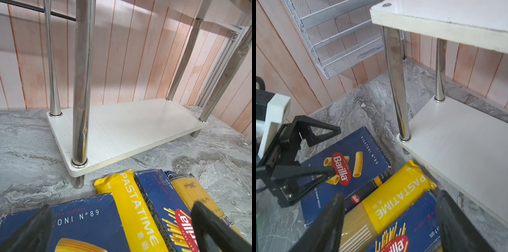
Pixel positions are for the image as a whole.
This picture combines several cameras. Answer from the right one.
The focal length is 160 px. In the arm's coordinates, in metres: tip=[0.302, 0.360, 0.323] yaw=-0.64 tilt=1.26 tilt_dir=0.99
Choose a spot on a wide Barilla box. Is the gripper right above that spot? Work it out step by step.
Wide Barilla box: pixel (366, 152)
Spot straight below the gripper: (411, 251)
Error right in the image ~ -0.091 m
Error up in the image ~ 0.181 m
Image right, in the arm's axes = (cos(yaw), sin(yaw)) = (cos(-0.64), sin(-0.64)) = (0.802, -0.597)
Image up, in the arm's axes = (-sin(yaw), cos(yaw)) = (0.597, 0.802)
Move = error right * image right + error up * image up = -0.091 * (0.802, -0.597) + 0.181 * (0.597, 0.802) = (0.035, 0.199) m
Target = tip + move = (0.302, 0.360) + (0.035, 0.199) = (0.337, 0.559) m
Distance to move = sqrt(0.035**2 + 0.199**2) = 0.202 m
Lined up (within 0.02 m)? 0.202 >= 0.02, so no
